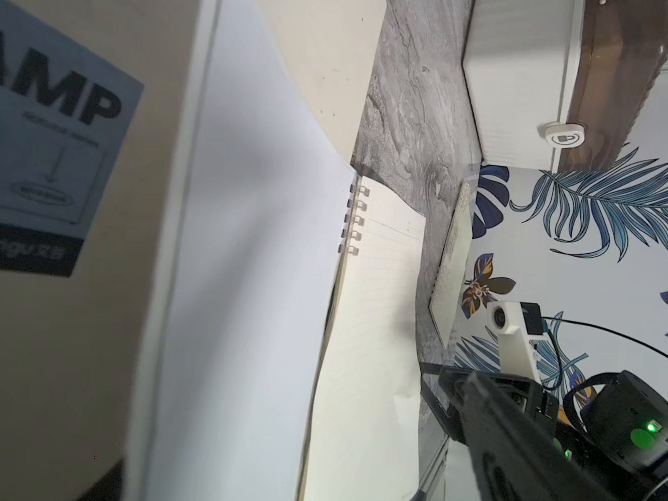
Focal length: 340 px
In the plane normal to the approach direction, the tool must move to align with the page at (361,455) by 0.01 metres to the right and 0.22 metres down.
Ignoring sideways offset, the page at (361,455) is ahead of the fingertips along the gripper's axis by 0.10 metres.
